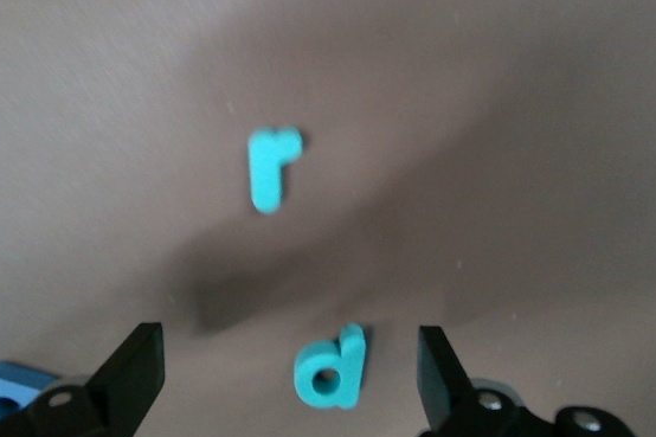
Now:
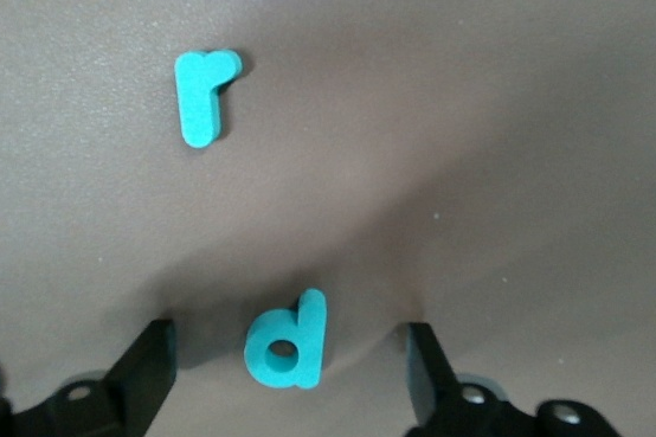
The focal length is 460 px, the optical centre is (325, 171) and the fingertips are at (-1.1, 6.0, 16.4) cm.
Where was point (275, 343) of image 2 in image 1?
[321, 370]
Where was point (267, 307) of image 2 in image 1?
[312, 340]
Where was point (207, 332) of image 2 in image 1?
[262, 362]
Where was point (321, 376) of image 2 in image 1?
[359, 398]
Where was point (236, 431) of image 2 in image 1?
out of view
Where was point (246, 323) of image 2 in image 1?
[295, 354]
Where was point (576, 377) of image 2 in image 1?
[587, 385]
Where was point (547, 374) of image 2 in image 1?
[562, 383]
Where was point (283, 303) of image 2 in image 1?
[327, 337]
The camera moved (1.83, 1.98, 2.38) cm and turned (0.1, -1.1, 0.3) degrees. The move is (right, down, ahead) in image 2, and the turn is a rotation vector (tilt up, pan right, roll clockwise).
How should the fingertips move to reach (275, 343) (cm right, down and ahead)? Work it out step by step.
Match in image 1: (321, 370)
Lens distortion: small
Without the rotation = (321, 370) rotated by (-0.1, 1.1, -0.3) degrees = (331, 371)
Shift in x = 331 - 275 = 56 px
Pixels from centre = 331 - 325 = 6 px
Depth = (focal length * move right - pixels from centre * move ahead) / shift = (460 * 1.83 - 6 * 2.38) / 56 = (841.8 - 14.28) / 56 = 827.52 / 56 = 14.8 cm
Right of the camera = (x - centre x) * depth / focal length = (275 - 325) * 14.8 / 460 = -1.6 cm
Down from the camera = (y - centre y) * depth / focal length = (343 - 171) * 14.8 / 460 = 5.5 cm
Offset = (right, down, depth) - fingertips = (-1.6, 5.5, 14.8) - (-1.1, 6.0, 16.4) = (-0.5, -0.5, -1.6) cm
Is that point where the fingertips would close? yes
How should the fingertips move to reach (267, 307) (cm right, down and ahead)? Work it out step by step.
Match in image 1: (312, 340)
Lens distortion: small
Without the rotation = (312, 340) rotated by (-0.1, 1.1, -0.3) degrees = (322, 341)
Shift in x = 322 - 267 = 55 px
Pixels from centre = 322 - 325 = -3 px
Depth = (focal length * move right - pixels from centre * move ahead) / shift = (460 * 1.83 - (-3) * 2.38) / 55 = (841.8 - (-7.14)) / 55 = 848.94 / 55 = 15.4 cm
Right of the camera = (x - centre x) * depth / focal length = (267 - 325) * 15.4 / 460 = -1.9 cm
Down from the camera = (y - centre y) * depth / focal length = (307 - 171) * 15.4 / 460 = 4.6 cm
Offset = (right, down, depth) - fingertips = (-1.9, 4.6, 15.4) - (-1.1, 6.0, 16.4) = (-0.8, -1.4, -1.0) cm
Is that point where the fingertips would close? maybe
